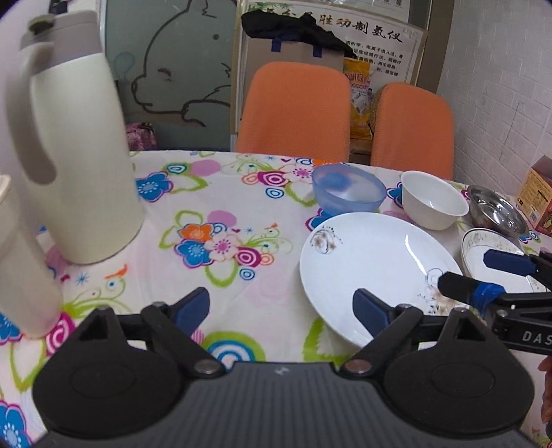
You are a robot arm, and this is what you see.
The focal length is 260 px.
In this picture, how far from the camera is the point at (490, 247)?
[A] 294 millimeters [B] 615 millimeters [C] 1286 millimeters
[A] 294 millimeters
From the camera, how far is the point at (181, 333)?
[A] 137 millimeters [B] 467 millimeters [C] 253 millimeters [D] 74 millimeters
[D] 74 millimeters
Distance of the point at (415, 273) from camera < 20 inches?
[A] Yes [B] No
[A] Yes
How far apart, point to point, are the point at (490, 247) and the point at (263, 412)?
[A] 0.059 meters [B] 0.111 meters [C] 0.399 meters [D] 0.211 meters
[C] 0.399 meters
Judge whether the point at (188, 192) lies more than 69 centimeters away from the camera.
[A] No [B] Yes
[A] No
